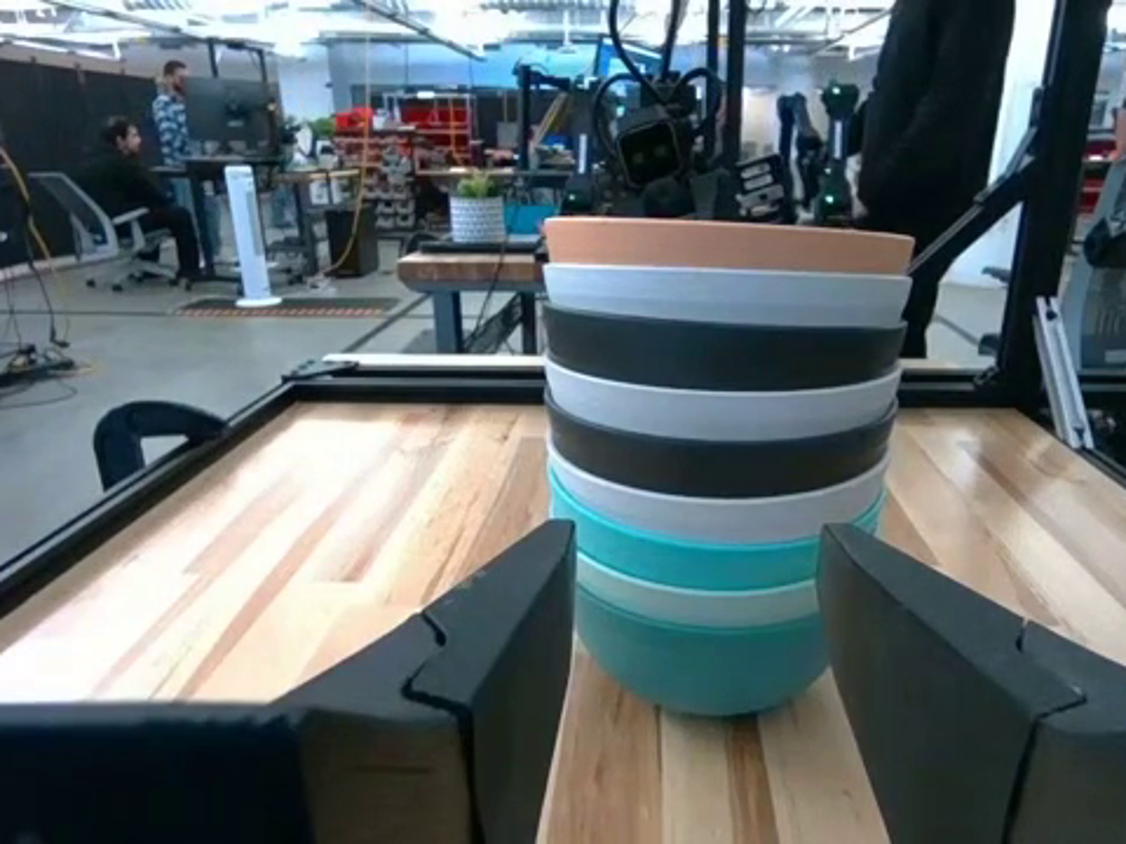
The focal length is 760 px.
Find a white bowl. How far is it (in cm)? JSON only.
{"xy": [737, 296], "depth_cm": 23.9}
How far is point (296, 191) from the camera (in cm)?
542.1
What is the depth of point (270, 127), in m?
5.063
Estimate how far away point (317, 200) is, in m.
5.626
